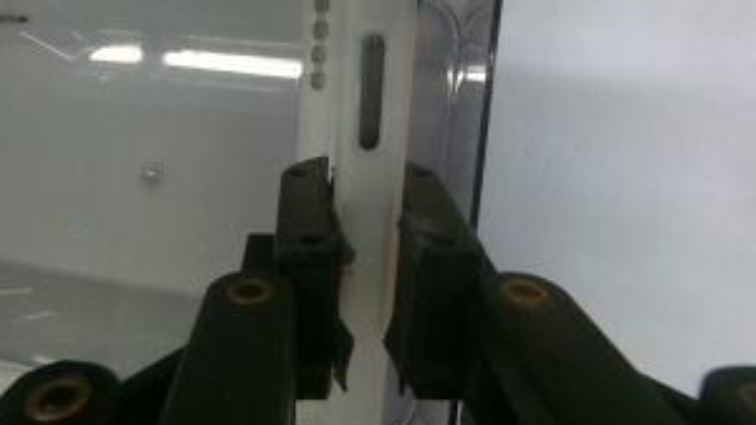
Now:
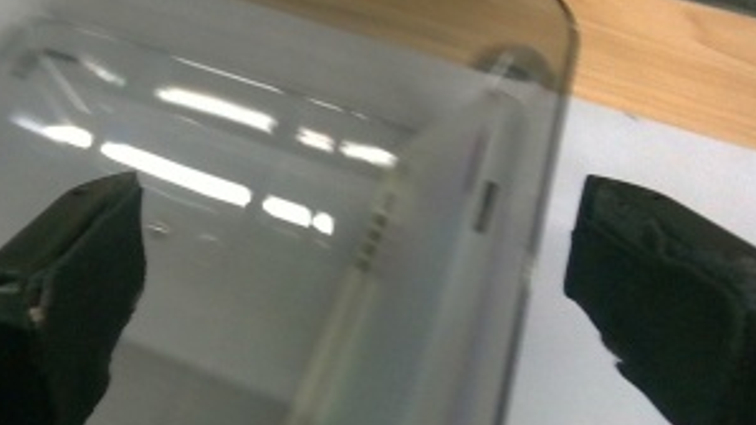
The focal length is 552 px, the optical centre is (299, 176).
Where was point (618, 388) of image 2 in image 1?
[665, 233]
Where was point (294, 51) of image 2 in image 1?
out of view
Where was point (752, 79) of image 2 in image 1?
out of view
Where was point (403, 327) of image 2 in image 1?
hidden
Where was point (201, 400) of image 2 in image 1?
hidden
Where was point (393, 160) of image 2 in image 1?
hidden
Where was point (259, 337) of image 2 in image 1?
hidden
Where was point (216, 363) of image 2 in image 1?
hidden
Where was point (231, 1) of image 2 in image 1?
out of view
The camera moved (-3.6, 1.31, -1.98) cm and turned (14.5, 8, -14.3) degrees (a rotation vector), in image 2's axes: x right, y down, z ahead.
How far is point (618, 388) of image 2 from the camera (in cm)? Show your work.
In image 1: (665, 233)
Lens distortion: small
Corrected for the turn = (665, 233) rotated by (-14.5, -8, 14.3) degrees = (545, 451)
Parallax in x = 545 − 618 = -73 px
Pixels from centre = 545 − 299 = 246 px
Depth = (focal length × move right − pixels from centre × move ahead) / parallax = (552 × (-3.6) − 246 × (-1.98)) / (-73) = (-1987.2 − (-487.08)) / (-73) = -1500.12 / (-73) = 20.5 cm
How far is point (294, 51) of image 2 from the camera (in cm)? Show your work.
In image 1: out of view, so can't triangulate
Estimated depth ≈ 26.1 cm
